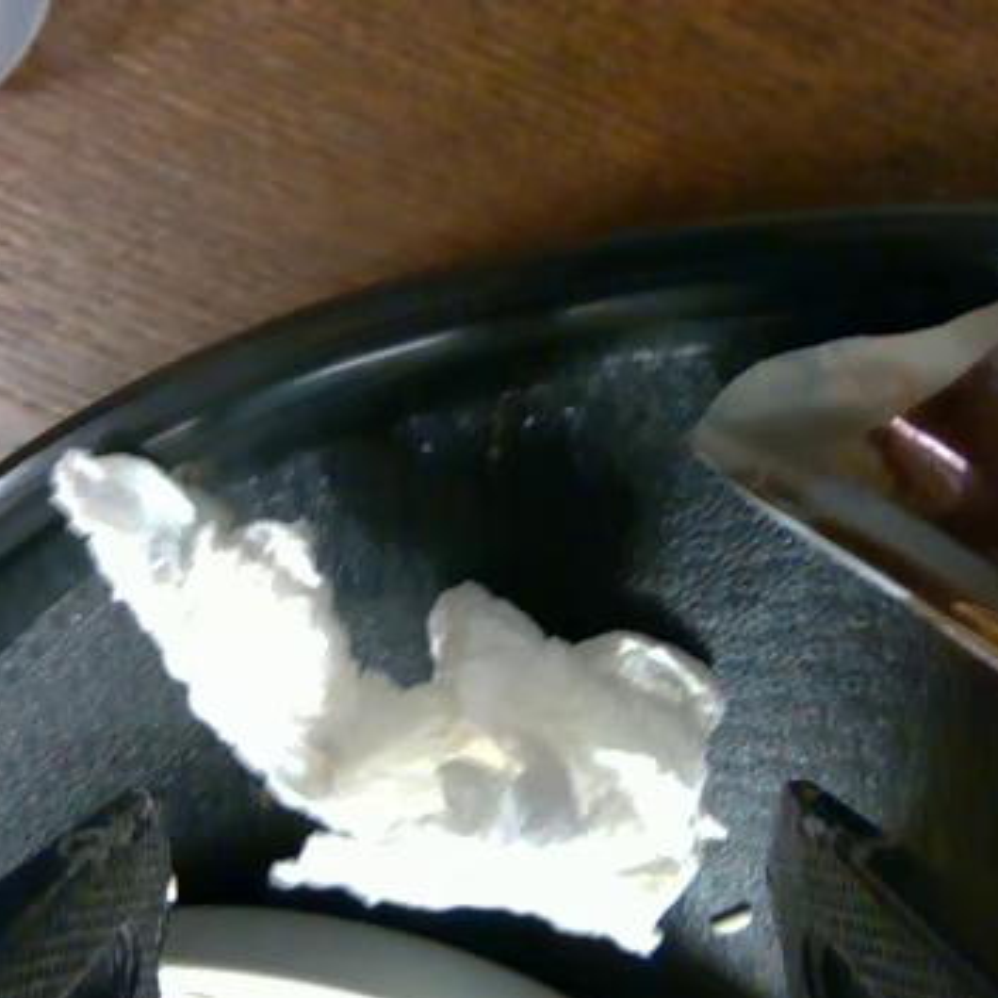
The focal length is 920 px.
Q1. Copying the photo's arrangement of the white tissue at (496, 781) and the brown wrapper at (923, 442) onto a shelf, which side would the brown wrapper at (923, 442) occupy, left or right?
A1. right

Q2. Using top-left origin pixel coordinates, which of the white tissue at (496, 781) or the brown wrapper at (923, 442) has the maximum vertical coordinate?
A2. the white tissue

Q3. Scrolling through this picture from its upper end, which of the brown wrapper at (923, 442) or the white tissue at (496, 781) do you come across first?
A3. the brown wrapper

Q4. Would cropping away the left half of this picture keep the brown wrapper at (923, 442) in view?
A4. yes

